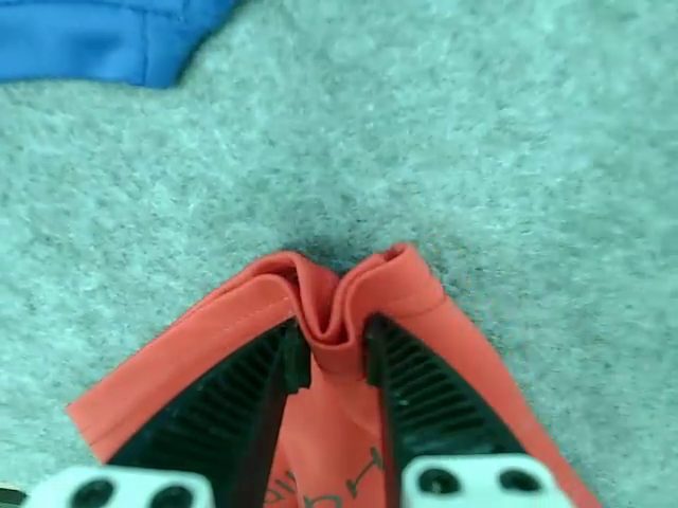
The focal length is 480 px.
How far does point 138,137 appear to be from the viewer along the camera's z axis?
12.1 cm

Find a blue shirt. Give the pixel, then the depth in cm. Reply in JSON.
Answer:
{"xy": [107, 36], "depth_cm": 10.1}

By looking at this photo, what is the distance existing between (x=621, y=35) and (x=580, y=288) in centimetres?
6.3

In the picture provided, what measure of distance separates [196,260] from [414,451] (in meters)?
0.083

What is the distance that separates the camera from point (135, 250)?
139 millimetres

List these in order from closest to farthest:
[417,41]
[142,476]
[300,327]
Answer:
[142,476] < [417,41] < [300,327]

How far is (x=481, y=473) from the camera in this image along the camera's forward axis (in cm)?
7.3

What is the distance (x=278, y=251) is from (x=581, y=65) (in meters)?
0.084

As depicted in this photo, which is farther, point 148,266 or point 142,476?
point 148,266

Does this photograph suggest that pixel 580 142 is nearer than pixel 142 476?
No

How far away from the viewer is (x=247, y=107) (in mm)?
114

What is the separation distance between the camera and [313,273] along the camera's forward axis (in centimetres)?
12.2

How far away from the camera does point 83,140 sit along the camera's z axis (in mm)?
123

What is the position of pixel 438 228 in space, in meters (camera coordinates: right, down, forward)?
(0.029, -0.006, 0.125)

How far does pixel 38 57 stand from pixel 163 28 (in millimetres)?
32

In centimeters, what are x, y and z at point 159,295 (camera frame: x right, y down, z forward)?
(-5.1, 1.4, 14.7)

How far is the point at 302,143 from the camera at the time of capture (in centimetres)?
11.7

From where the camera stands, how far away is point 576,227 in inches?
4.75

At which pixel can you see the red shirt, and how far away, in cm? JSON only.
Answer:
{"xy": [339, 307], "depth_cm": 12.2}
